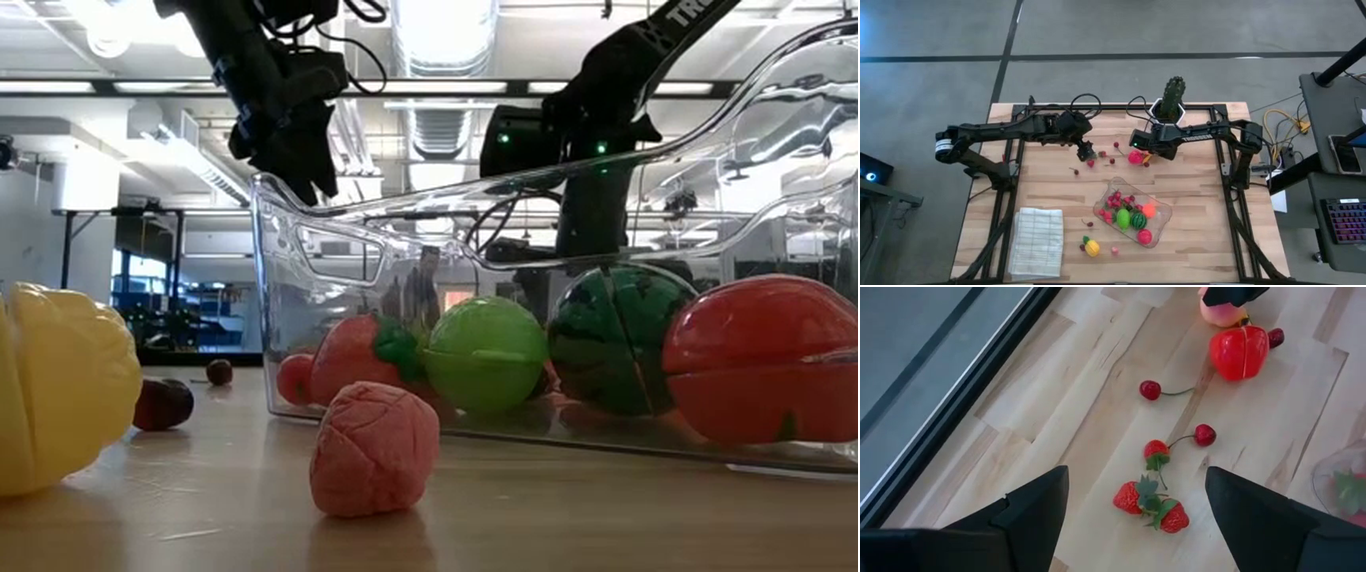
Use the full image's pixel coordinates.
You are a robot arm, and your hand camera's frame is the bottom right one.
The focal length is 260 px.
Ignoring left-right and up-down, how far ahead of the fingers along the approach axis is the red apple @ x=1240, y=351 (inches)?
7.0 inches
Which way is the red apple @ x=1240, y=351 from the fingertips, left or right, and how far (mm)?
Right 118 millimeters
